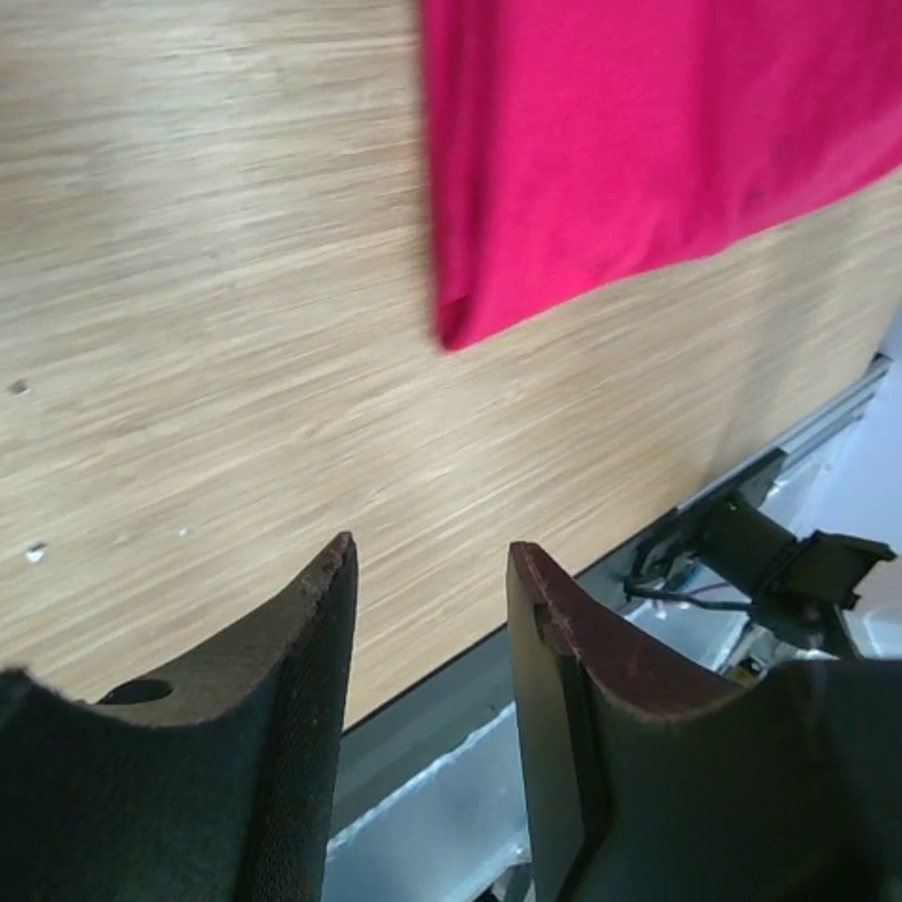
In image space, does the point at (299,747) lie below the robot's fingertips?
yes
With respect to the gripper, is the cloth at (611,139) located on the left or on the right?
right
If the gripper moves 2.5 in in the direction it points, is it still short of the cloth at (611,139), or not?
yes
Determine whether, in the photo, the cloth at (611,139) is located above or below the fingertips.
above
